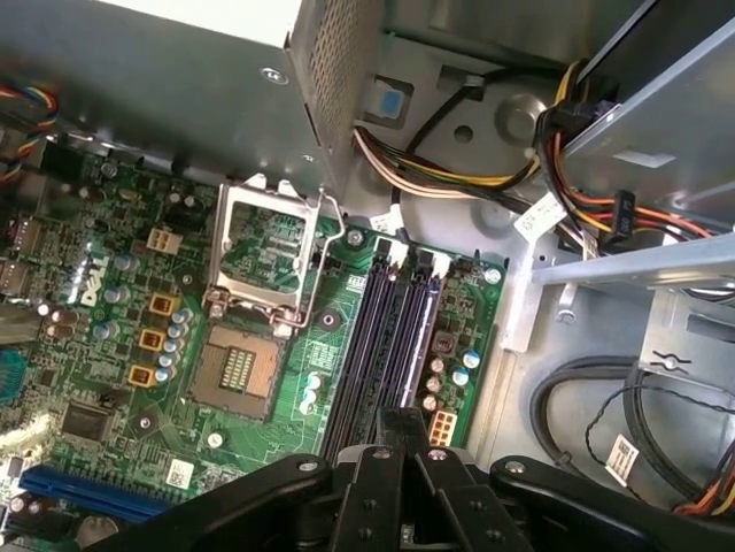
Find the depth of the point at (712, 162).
16.3cm
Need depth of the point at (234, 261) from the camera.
23.0cm
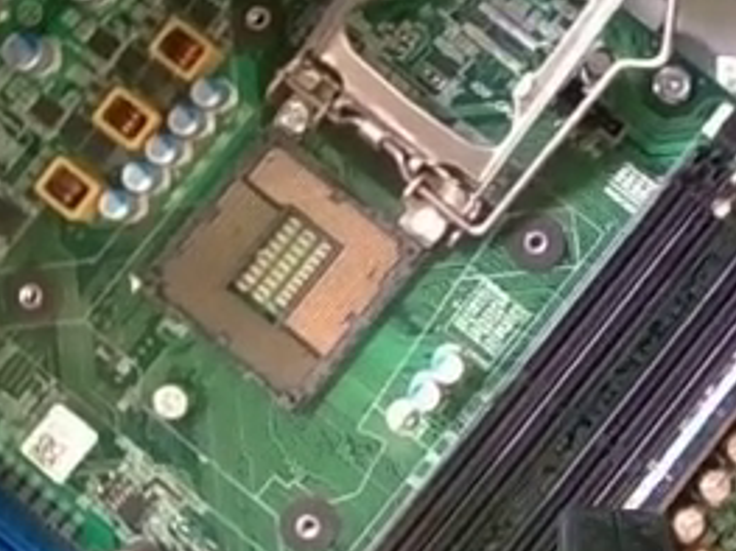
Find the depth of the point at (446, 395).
23.0cm
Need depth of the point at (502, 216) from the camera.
22.8cm
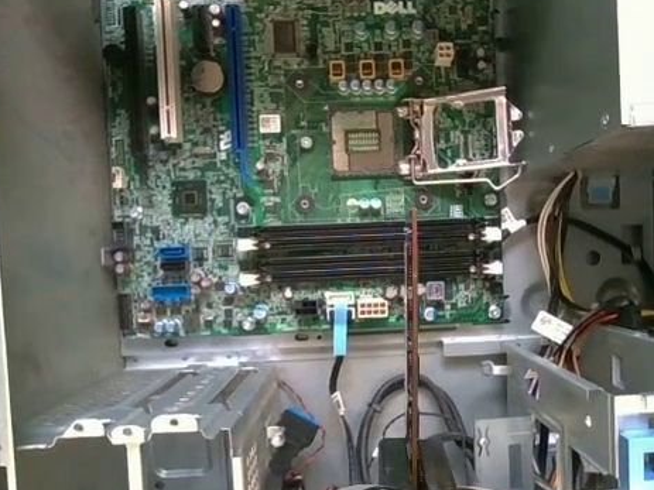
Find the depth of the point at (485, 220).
34.3cm
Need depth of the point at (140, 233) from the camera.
36.2cm
